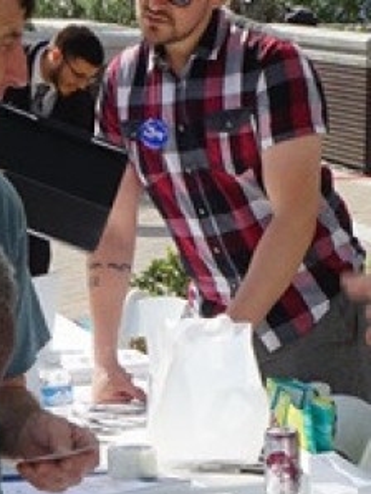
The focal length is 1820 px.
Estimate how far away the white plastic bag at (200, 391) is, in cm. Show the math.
Edge pixels: (196, 316), (196, 464)
Actual size ≈ 29.2 cm
Size in pixels = 464 - 316 = 148 px
Depth = focal length * actual size / size in pixels = 1820 * 29.2 / 148 = 359.1 cm
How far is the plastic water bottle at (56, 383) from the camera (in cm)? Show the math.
Edge pixels: (52, 353), (54, 407)
Actual size ≈ 12.8 cm
Size in pixels = sqrt((54 - 52)^2 + (407 - 353)^2) = 54 px
Depth = focal length * actual size / size in pixels = 1820 * 12.8 / 54 = 431.4 cm
